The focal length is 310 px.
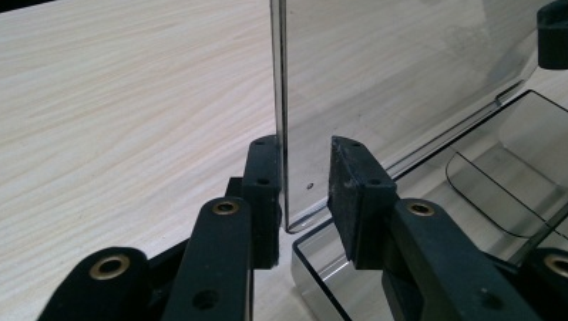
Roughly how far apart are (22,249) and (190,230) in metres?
0.091

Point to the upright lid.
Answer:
[410,63]

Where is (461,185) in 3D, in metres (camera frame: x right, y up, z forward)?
(0.115, -0.016, 0.198)

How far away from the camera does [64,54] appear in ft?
0.897

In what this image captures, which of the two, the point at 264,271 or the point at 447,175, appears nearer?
the point at 264,271

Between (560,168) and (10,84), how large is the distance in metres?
0.403

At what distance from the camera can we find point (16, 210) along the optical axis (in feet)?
0.595

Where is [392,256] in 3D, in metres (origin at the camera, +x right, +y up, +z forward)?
(0.027, -0.024, 0.077)

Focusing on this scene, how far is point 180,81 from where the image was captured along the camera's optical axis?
0.840ft

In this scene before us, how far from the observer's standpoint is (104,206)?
7.27 inches

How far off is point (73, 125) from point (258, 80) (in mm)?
143

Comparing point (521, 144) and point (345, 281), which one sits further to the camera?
point (521, 144)

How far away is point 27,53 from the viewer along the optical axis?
0.274m

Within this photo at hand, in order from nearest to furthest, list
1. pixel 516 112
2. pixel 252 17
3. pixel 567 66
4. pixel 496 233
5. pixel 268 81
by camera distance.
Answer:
pixel 567 66 → pixel 496 233 → pixel 516 112 → pixel 268 81 → pixel 252 17

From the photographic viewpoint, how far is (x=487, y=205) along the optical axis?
0.624 ft

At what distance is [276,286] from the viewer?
16.0cm

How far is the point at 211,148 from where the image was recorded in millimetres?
214

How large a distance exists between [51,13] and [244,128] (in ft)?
0.848
